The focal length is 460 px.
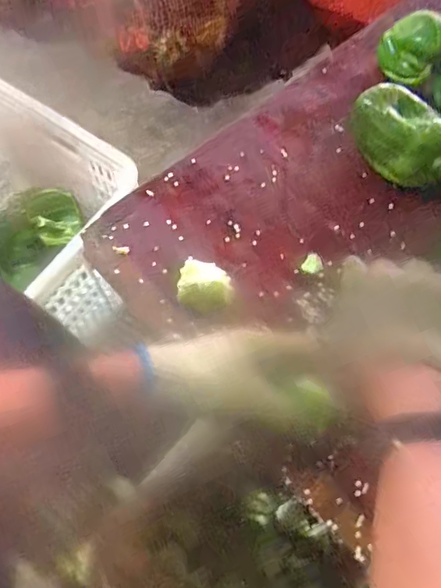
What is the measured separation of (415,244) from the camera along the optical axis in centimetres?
48.8

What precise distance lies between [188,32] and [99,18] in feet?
0.700

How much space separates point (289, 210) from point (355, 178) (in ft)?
0.277

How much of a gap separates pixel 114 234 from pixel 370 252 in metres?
0.267

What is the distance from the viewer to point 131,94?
1035 mm

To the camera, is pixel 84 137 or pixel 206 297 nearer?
pixel 206 297

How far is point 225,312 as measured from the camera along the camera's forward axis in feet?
1.467

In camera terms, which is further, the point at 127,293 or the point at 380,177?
the point at 380,177

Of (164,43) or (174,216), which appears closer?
(174,216)

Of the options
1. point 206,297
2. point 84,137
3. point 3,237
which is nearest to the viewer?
point 206,297

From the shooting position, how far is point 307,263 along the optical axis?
471 millimetres

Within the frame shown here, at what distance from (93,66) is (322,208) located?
0.798 m

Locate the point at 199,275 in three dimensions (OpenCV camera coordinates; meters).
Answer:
(-0.020, -0.017, 0.430)

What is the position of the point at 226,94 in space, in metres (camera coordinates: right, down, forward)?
(0.013, -0.446, 1.030)

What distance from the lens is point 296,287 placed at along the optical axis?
1.516 feet

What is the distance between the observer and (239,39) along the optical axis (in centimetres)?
96.7

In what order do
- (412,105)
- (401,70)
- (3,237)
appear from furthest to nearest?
(3,237)
(401,70)
(412,105)

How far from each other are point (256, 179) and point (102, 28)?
28.54 inches

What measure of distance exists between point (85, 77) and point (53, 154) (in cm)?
34.9

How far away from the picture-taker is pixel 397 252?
1.587 feet

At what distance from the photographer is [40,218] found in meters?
0.795

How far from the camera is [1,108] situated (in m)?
0.717

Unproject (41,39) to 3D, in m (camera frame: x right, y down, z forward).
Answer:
(-0.430, -0.608, 1.082)
